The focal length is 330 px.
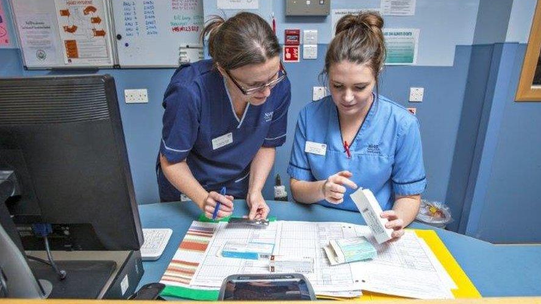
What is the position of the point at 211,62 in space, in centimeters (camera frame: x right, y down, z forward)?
(-21, -32, 116)

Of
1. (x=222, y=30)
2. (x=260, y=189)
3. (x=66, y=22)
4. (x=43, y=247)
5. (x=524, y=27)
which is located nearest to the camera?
(x=43, y=247)

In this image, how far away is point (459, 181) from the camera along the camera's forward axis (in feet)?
7.71

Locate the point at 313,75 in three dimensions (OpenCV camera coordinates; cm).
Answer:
(29, -52, 221)

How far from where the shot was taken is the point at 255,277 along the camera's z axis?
0.66 m

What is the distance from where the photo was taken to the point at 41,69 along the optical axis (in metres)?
2.30

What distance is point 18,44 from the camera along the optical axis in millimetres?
2268

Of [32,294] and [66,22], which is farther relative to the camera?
[66,22]

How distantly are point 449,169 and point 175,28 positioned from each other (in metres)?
2.19

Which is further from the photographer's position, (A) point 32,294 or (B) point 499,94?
(B) point 499,94

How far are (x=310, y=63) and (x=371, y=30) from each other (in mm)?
1127

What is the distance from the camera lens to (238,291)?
0.62 m

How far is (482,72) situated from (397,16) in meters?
0.64

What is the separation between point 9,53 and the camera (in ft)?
7.43

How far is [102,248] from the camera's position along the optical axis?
2.21ft

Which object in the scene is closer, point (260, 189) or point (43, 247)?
point (43, 247)

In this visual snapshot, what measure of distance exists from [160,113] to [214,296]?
6.19 feet

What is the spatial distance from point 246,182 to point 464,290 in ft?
2.90

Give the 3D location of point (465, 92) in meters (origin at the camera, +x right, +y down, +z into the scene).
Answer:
(1.33, -0.41, 2.23)

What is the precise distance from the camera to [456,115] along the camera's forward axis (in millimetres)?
2293

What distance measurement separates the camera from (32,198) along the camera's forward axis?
58cm

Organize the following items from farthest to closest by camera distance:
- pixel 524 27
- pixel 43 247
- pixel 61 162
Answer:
pixel 524 27, pixel 43 247, pixel 61 162

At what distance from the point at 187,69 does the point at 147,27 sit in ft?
4.22
